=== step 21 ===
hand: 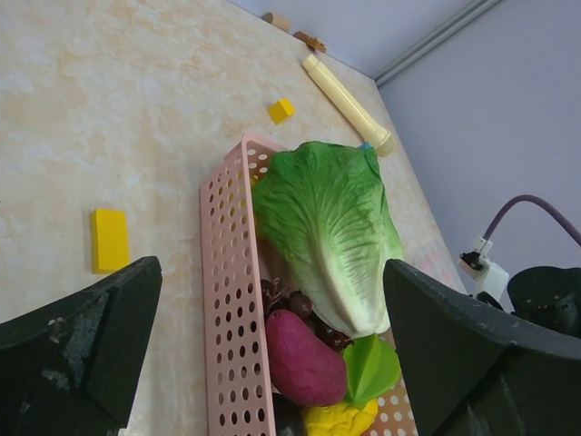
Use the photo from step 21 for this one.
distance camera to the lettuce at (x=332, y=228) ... 32.8 cm.
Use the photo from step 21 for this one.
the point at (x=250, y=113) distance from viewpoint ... 52.5 cm.
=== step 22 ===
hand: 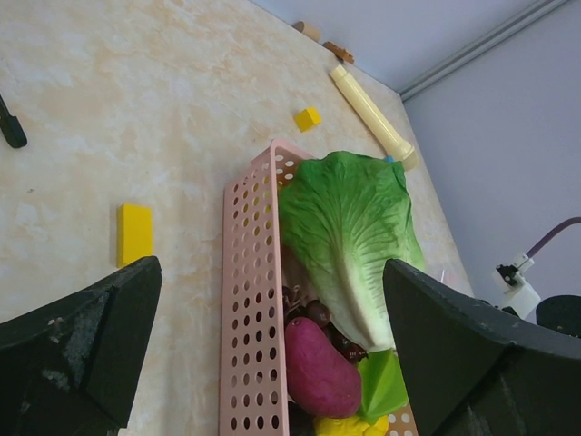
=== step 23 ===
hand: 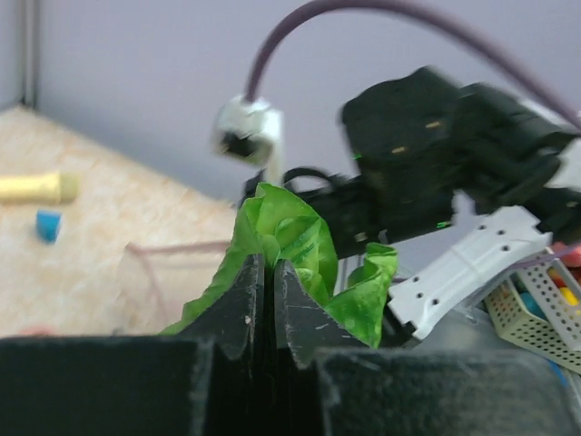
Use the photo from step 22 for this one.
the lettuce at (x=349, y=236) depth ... 32.7 cm.
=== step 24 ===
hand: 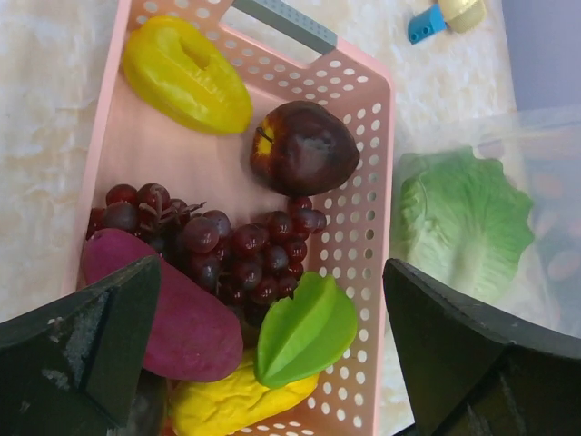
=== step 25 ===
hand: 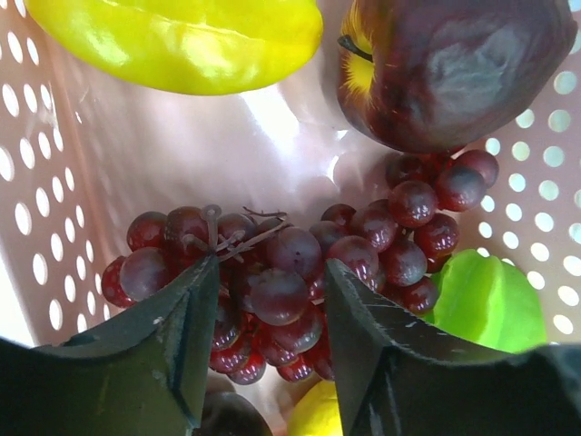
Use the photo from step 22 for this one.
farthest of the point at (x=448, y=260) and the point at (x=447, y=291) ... The point at (x=448, y=260).
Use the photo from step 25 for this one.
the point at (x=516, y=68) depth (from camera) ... 12.5 cm.
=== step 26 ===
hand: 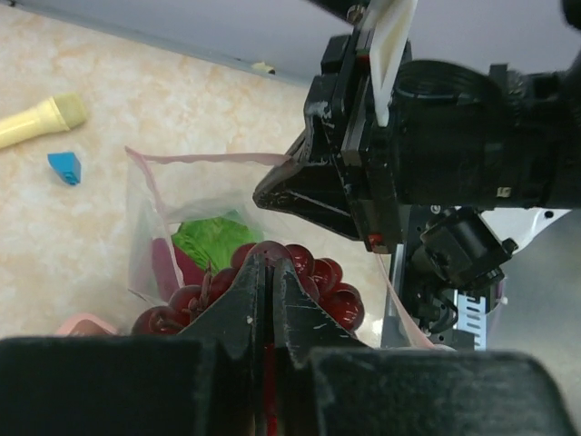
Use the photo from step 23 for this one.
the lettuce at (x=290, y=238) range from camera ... 16.1 cm.
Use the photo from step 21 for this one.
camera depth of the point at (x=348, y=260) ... 32.8 cm.
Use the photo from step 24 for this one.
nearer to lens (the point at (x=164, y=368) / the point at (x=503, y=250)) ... The point at (x=164, y=368).
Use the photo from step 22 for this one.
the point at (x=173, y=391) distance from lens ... 29.0 cm.
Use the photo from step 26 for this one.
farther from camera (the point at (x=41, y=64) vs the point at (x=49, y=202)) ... The point at (x=41, y=64).
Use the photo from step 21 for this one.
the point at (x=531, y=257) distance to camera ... 81.0 cm.
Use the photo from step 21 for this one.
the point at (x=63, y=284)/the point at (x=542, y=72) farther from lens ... The point at (x=542, y=72).
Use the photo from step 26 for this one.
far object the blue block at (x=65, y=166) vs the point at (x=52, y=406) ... The blue block at (x=65, y=166).
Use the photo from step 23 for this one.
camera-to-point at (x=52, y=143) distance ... 70.7 cm.
